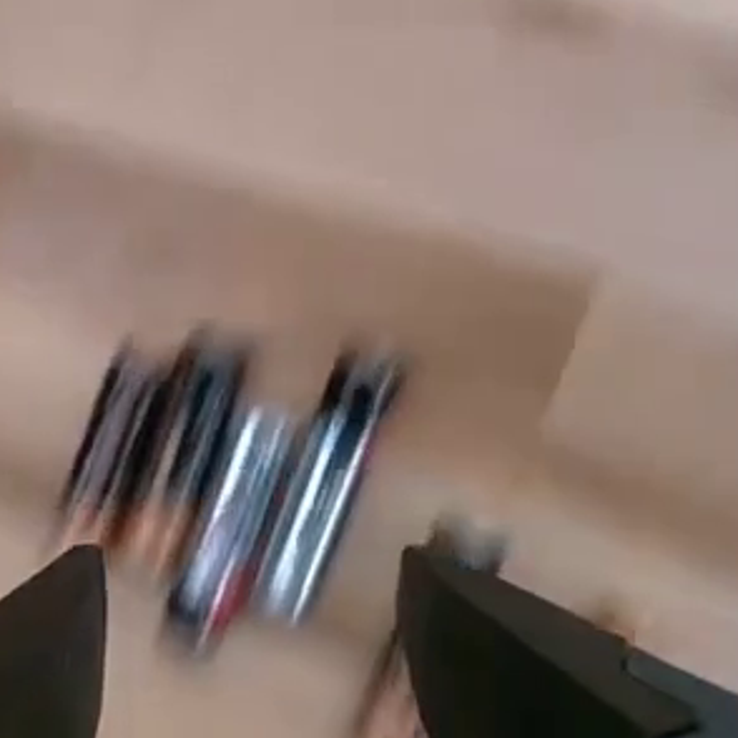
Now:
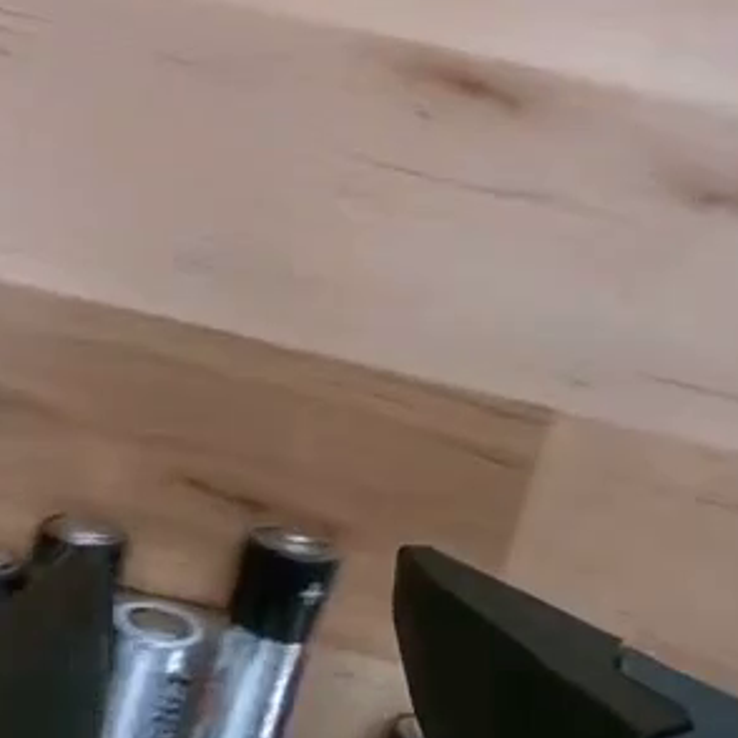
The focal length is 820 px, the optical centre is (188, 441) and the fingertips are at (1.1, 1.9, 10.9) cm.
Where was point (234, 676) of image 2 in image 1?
[309, 473]
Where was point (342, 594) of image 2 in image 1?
[405, 411]
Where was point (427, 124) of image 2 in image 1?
[522, 48]
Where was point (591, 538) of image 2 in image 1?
[623, 389]
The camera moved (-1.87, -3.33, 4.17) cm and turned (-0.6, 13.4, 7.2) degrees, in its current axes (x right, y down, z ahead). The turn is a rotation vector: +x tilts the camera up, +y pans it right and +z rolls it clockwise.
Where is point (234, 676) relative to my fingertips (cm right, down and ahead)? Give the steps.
In image 1: (309, 473)
Lens distortion: small
Corrected for the turn = (309, 473) rotated by (0.6, -13.4, -7.2) degrees = (119, 461)
Shift in y = 461 − 676 = -215 px
Pixels from centre = 461 − 441 = 20 px
Depth = (focal length × move down − pixels from centre × move ahead) / shift = (820 × (-3.33) − 20 × 4.17) / (-215) = (-2730.6 − 83.4) / (-215) = -2814 / (-215) = 13.1 cm
Right of the camera = (x − centre x) × depth / focal length = (234 − 188) × 13.1 / 820 = 0.7 cm
Down from the camera = (y − centre y) × depth / focal length = (676 − 441) × 13.1 / 820 = 3.8 cm
From the fingertips = (right, down, depth) − fingertips = (0.7, 3.8, 13.1) − (1.1, 1.9, 10.9) = (-0.4, 1.9, 2.2) cm
If I closed now, would that point be between the fingertips? no
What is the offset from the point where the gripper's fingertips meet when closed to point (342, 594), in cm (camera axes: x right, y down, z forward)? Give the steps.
In image 1: (405, 411)
Lens distortion: small
Corrected for the turn = (405, 411) rotated by (0.6, -13.4, -7.2) degrees = (203, 389)
Shift in y = 389 − 594 = -205 px
Pixels from centre = 389 − 441 = -52 px
Depth = (focal length × move down − pixels from centre × move ahead) / shift = (820 × (-3.33) − (-52) × 4.17) / (-205) = (-2730.6 − (-216.84)) / (-205) = -2513.76 / (-205) = 12.3 cm
Right of the camera = (x − centre x) × depth / focal length = (342 − 188) × 12.3 / 820 = 2.3 cm
Down from the camera = (y − centre y) × depth / focal length = (594 − 441) × 12.3 / 820 = 2.3 cm
From the fingertips = (right, down, depth) − fingertips = (2.3, 2.3, 12.3) − (1.1, 1.9, 10.9) = (1.2, 0.4, 1.4) cm
If I closed now, would that point be between the fingertips? maybe
